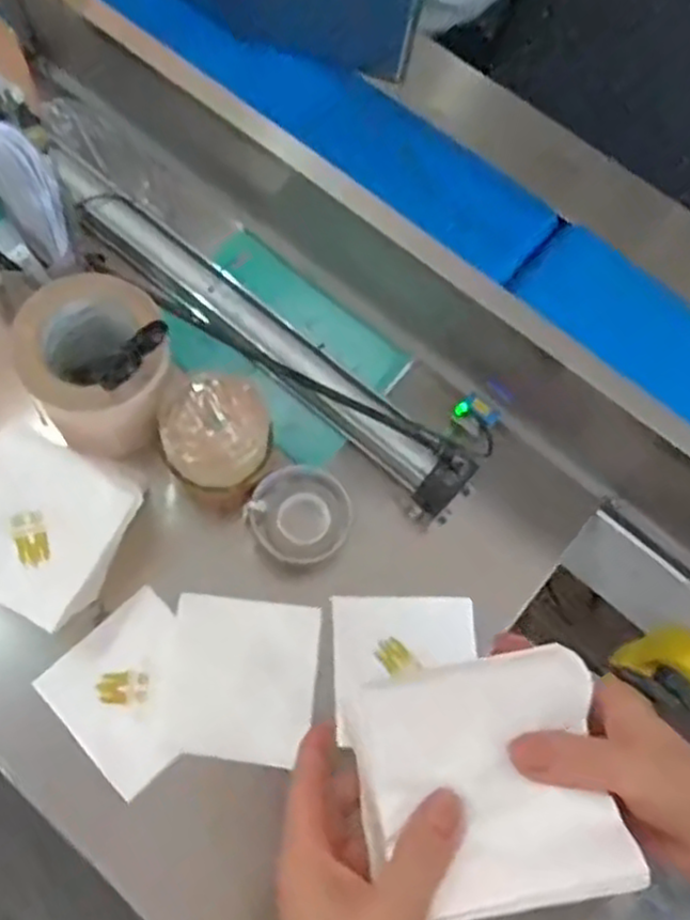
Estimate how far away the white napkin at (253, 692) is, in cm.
60.4
